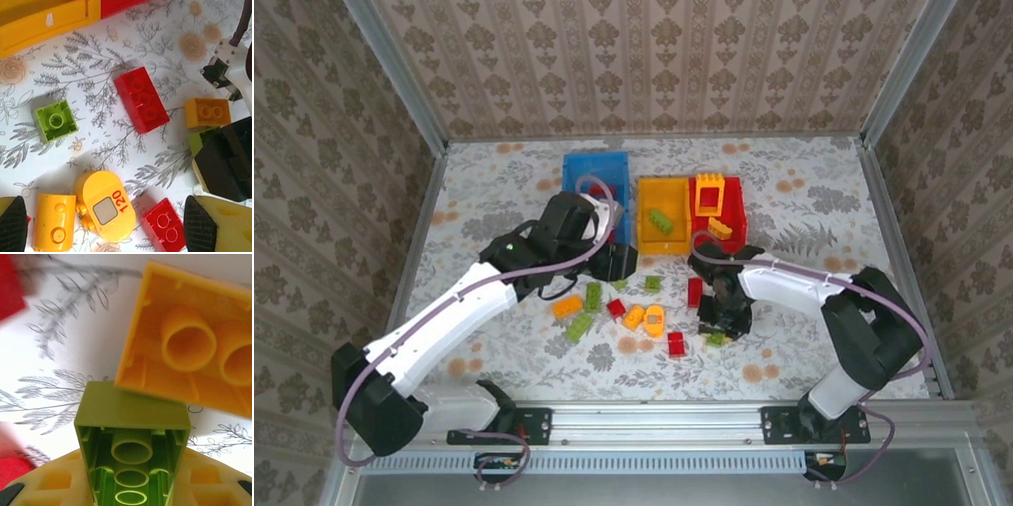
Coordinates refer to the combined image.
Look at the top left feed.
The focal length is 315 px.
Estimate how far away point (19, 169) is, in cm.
28.6
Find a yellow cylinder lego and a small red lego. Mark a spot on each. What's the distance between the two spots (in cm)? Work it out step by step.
Yellow cylinder lego: at (55, 223), depth ≈ 25.7 cm
Small red lego: at (163, 226), depth ≈ 29.7 cm
Gap in the image plane ≈ 10.0 cm
Depth gap = 29.7 - 25.7 = 4.0 cm
Total distance = sqrt(gap in the image plane^2 + depth gap^2) = sqrt(10.0^2 + 4.0^2) = 10.8 cm
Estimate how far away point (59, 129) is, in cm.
29.2
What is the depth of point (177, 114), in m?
0.359
